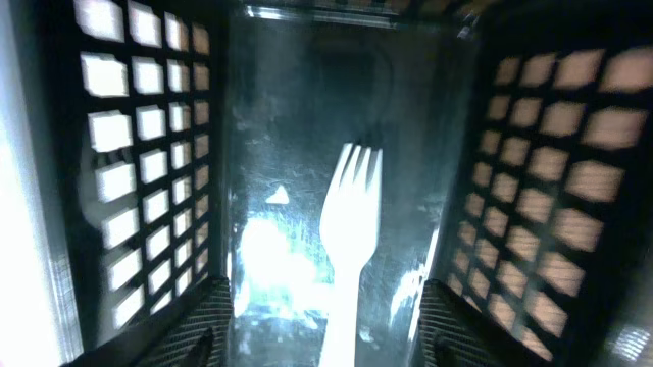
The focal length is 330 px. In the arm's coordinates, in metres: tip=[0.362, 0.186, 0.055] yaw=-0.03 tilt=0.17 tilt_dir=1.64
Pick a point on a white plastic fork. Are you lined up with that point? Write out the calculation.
White plastic fork: at (352, 202)
Where the gripper would land: (326, 223)
Error right in the image ≈ 0.012 m
Error up in the image ≈ 0.010 m
Image right, in the arm's axes = (cos(yaw), sin(yaw)) = (cos(-0.03), sin(-0.03)) = (1.000, -0.030)
Image up, in the arm's axes = (-sin(yaw), cos(yaw)) = (0.030, 1.000)
Move = error right * image right + error up * image up = 0.012 * (1.000, -0.030) + 0.010 * (0.030, 1.000) = (0.012, 0.010) m
Target = tip + move = (0.362, 0.186) + (0.012, 0.010) = (0.374, 0.196) m
Length of the move = sqrt(0.012^2 + 0.010^2) = 0.016 m
Lined up (within 0.02 m)? 0.016 < 0.02, so yes
